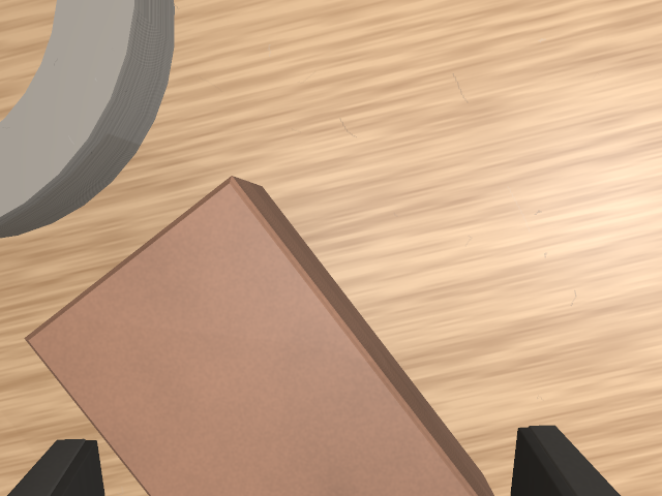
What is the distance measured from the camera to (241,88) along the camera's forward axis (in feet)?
0.417

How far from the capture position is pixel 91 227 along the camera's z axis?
130 millimetres

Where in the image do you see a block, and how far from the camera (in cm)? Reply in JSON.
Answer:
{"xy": [245, 368], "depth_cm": 9.5}

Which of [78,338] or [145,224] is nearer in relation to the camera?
[78,338]

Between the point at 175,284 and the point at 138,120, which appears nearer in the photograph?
the point at 175,284

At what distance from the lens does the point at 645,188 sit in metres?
0.126

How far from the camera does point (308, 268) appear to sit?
0.101m

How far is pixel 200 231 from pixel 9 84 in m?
0.076

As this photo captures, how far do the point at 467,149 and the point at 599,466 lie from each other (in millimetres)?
85

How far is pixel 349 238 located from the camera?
12.9 centimetres

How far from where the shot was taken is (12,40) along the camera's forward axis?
12.8 cm

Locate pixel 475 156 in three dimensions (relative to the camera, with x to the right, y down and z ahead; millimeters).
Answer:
(35, -22, 126)

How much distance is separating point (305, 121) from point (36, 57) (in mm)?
68

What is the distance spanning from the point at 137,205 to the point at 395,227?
6.4 centimetres

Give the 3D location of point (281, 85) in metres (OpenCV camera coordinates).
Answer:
(-0.012, -0.040, 0.127)

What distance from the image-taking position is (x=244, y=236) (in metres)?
0.093

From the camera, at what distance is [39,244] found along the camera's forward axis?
0.430 feet
